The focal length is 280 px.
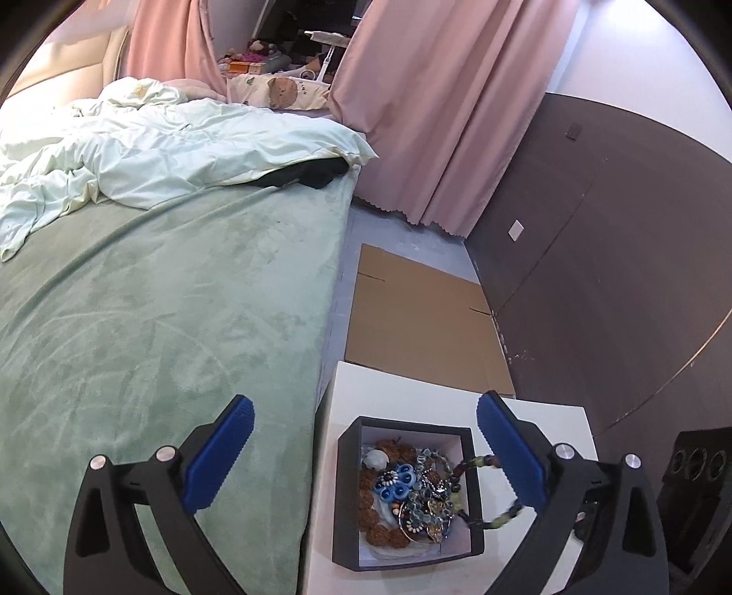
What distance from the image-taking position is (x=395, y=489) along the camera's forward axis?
0.649ft

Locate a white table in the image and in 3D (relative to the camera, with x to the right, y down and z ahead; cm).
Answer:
[548, 421], at (27.7, 16.3, 33.7)

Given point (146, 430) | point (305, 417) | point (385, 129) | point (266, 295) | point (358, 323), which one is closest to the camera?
point (146, 430)

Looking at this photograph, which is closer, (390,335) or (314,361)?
(314,361)

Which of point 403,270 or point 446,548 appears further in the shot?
point 403,270

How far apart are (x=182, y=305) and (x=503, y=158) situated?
5.437ft

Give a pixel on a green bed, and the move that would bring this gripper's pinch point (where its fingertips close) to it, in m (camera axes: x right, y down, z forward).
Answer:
[159, 320], offset (-0.227, -0.027, 0.119)

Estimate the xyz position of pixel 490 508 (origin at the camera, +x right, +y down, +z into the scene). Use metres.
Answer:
(0.134, 0.210, 0.228)

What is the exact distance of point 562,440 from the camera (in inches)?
12.49

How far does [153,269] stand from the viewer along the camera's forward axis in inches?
11.41

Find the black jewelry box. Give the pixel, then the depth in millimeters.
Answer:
(347,494), 175 millimeters

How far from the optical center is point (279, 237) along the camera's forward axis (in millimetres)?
426

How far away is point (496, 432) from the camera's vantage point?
91mm

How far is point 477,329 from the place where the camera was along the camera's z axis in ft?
3.897

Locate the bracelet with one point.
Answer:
(485,459)

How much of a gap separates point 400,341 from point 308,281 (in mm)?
660

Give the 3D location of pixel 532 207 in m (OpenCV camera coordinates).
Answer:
(0.816, -0.524, 1.135)

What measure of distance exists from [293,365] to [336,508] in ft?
0.493

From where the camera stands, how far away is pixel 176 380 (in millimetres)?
218

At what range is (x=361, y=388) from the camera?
28.8 cm

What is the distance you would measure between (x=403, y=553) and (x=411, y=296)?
1073mm
